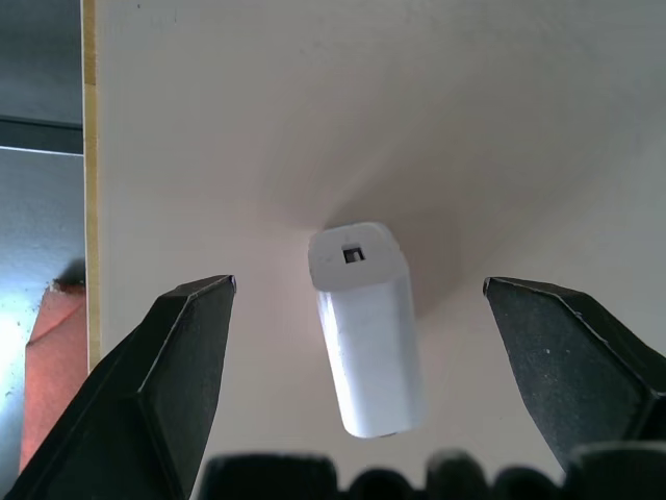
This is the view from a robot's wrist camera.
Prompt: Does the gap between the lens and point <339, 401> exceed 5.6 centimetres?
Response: yes

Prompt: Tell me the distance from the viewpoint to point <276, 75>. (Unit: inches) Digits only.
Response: 5

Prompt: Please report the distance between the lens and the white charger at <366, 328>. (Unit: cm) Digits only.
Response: 10

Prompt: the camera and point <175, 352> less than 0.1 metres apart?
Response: yes

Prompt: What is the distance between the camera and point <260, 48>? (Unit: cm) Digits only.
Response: 11

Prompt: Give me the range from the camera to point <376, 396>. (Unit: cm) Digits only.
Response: 11

